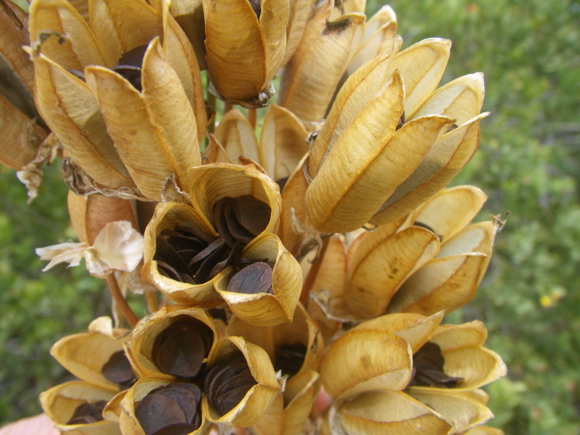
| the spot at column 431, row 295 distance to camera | 7.9 cm. |
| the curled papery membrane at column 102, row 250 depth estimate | 7.2 cm. |
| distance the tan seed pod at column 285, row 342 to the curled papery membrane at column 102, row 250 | 2.5 cm. |
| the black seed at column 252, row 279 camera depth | 6.2 cm. |
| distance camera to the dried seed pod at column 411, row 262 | 7.6 cm. |
